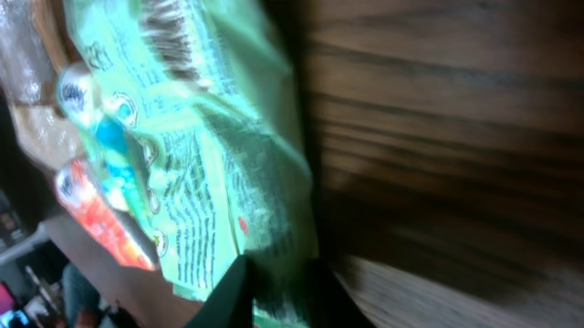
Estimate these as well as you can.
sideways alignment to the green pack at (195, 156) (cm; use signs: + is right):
-2.9
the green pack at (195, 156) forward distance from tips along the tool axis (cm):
1.2
